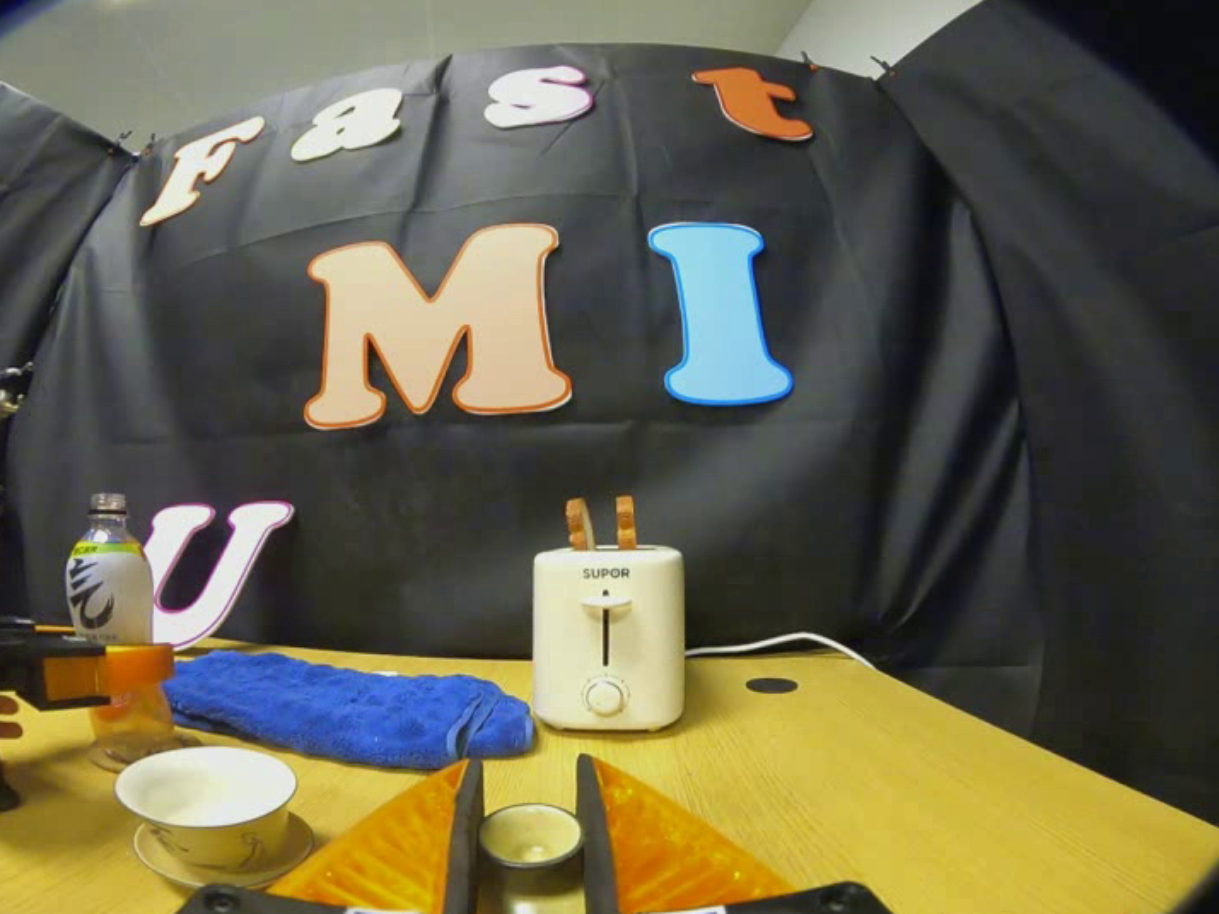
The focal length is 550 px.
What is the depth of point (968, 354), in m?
0.54
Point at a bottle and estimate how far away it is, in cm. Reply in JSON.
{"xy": [106, 569], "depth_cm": 28.7}
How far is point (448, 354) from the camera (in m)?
0.70
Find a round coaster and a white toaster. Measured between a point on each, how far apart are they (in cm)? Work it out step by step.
Round coaster: pixel (297, 846), depth ≈ 21.4 cm
White toaster: pixel (608, 655), depth ≈ 42.5 cm
Difference across the image ≈ 19.0 cm
Depth difference = 42.5 - 21.4 = 21.1 cm
Distance = √(difference across the image² + depth difference²) = √(19.0² + 21.1²) = 28.4 cm
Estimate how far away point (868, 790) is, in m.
0.27
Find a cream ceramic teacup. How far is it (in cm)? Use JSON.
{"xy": [205, 795], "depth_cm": 20.9}
